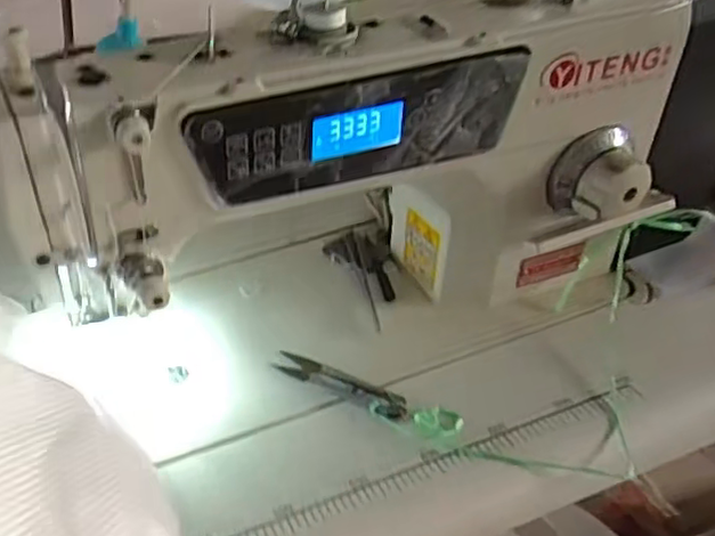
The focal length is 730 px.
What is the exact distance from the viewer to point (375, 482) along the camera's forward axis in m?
0.431

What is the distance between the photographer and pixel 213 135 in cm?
37.3

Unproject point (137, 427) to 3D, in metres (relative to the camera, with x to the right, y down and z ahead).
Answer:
(-0.145, 0.105, 0.462)

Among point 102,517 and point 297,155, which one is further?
point 297,155

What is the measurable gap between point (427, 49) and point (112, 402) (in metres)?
0.294

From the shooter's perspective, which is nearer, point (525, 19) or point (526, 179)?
point (525, 19)

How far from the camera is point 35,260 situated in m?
0.368

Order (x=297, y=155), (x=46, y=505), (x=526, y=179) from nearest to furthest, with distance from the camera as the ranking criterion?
(x=46, y=505) → (x=297, y=155) → (x=526, y=179)

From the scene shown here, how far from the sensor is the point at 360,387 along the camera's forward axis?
0.483 metres

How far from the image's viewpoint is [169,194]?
386 mm

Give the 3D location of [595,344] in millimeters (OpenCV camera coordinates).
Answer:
(148, 50, 498)

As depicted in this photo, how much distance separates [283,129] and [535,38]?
0.498 feet

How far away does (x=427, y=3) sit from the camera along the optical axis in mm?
454

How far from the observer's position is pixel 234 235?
24.08 inches

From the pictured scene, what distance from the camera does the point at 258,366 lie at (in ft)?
1.633

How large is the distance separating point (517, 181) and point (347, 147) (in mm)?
131

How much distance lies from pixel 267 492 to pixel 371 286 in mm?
190

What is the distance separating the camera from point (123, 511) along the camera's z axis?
0.230 meters

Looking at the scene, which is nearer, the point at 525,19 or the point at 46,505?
the point at 46,505

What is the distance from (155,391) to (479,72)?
28.5cm

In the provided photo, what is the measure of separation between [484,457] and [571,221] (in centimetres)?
16.4

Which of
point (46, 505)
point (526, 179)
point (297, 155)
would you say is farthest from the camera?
point (526, 179)

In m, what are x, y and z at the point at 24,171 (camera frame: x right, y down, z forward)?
(-0.166, -0.049, 0.342)
